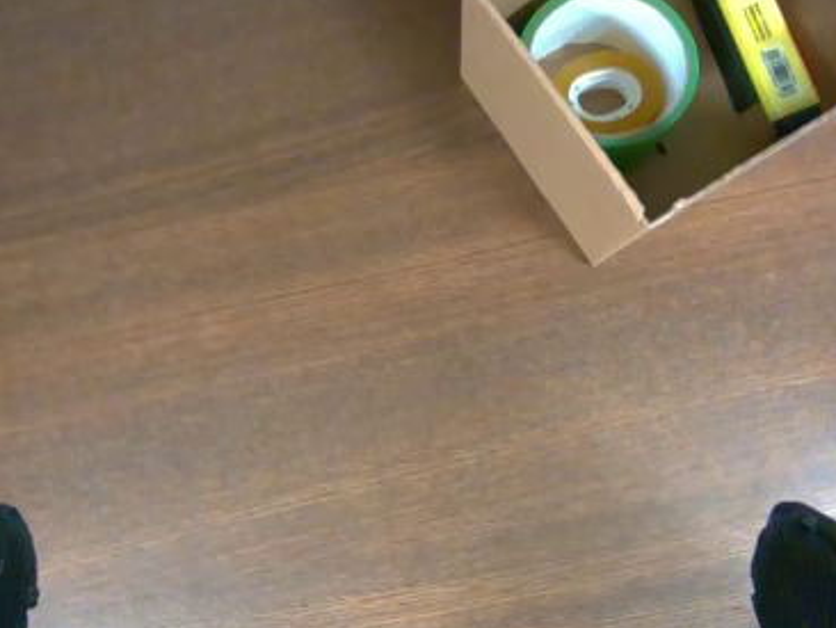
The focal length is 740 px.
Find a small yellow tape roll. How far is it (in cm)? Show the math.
Location: (615, 71)
Edge pixels: (592, 56), (646, 127)
Apparent size = sqrt((646 - 592)**2 + (127 - 56)**2) = 89 px
True size ~ 4.9 cm
Depth = focal length * true size / apparent size = 740 * 4.9 / 89 = 40.7 cm
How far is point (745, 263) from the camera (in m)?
0.399
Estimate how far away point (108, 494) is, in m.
0.398
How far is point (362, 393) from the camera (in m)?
0.400
